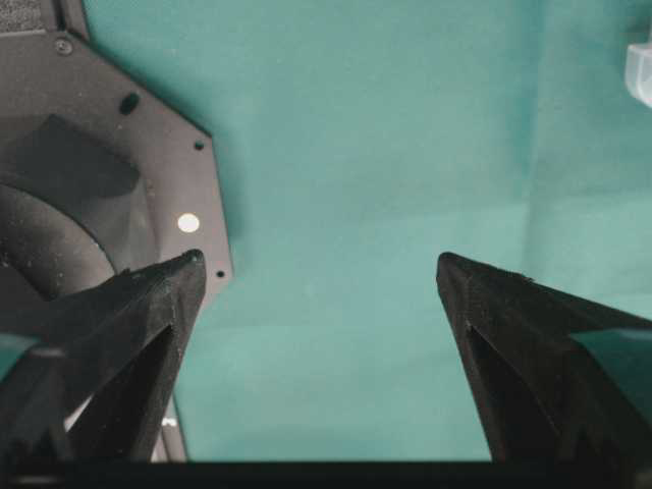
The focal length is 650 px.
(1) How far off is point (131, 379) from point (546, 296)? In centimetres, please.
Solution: 8.5 centimetres
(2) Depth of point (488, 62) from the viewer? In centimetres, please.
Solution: 34.9 centimetres
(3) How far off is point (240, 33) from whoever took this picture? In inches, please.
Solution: 13.0 inches
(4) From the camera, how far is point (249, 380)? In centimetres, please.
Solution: 44.3 centimetres
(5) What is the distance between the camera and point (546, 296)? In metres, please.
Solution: 0.123 metres
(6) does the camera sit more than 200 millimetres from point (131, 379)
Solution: no
